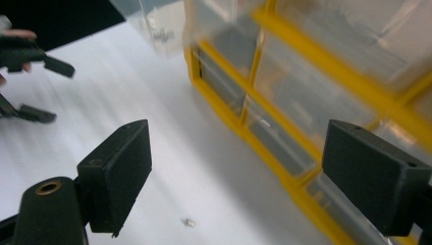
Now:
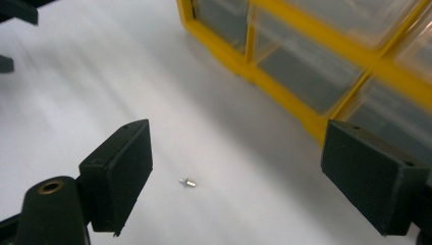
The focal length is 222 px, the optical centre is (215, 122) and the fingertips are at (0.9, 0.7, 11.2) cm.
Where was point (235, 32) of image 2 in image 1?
[233, 95]
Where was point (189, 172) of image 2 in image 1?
[190, 213]
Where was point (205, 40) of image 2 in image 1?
[208, 97]
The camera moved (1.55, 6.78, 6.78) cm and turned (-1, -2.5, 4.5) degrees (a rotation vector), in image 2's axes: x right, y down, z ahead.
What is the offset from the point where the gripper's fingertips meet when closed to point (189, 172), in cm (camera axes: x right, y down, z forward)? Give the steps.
Same point in image 1: (190, 213)
Lens distortion: small
With the camera's turn undone = (190, 213) rotated by (1, 2.5, -4.5) degrees = (207, 210)
Shift in y = 210 - 172 = 38 px
Pixels from centre = 210 - 122 = 88 px
Depth = (focal length × move down - pixels from centre × move ahead) / shift = (222 × 6.78 - 88 × 6.78) / 38 = (1505.16 - 596.64) / 38 = 908.52 / 38 = 23.9 cm
Right of the camera = (x - centre x) × depth / focal length = (189 - 215) × 23.9 / 222 = -2.8 cm
Down from the camera = (y - centre y) × depth / focal length = (172 - 122) × 23.9 / 222 = 5.4 cm
Offset = (right, down, depth) - fingertips = (-2.8, 5.4, 23.9) - (0.9, 0.7, 11.2) = (-3.7, 4.7, 12.7) cm
If I closed now, would that point be between the fingertips? no
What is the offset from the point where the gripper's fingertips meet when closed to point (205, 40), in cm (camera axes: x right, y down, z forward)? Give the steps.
Same point in image 1: (208, 97)
Lens distortion: small
With the camera's turn undone = (208, 97) rotated by (1, 2.5, -4.5) degrees = (216, 93)
Shift in y = 93 - 40 = 53 px
Pixels from centre = 93 - 122 = -29 px
Depth = (focal length × move down - pixels from centre × move ahead) / shift = (222 × 6.78 - (-29) × 6.78) / 53 = (1505.16 - (-196.62)) / 53 = 1701.78 / 53 = 32.1 cm
Right of the camera = (x - centre x) × depth / focal length = (205 - 215) × 32.1 / 222 = -1.4 cm
Down from the camera = (y - centre y) × depth / focal length = (40 - 122) × 32.1 / 222 = -11.9 cm
Offset = (right, down, depth) - fingertips = (-1.4, -11.9, 32.1) - (0.9, 0.7, 11.2) = (-2.3, -12.6, 20.9) cm
If I closed now, would that point be between the fingertips? no
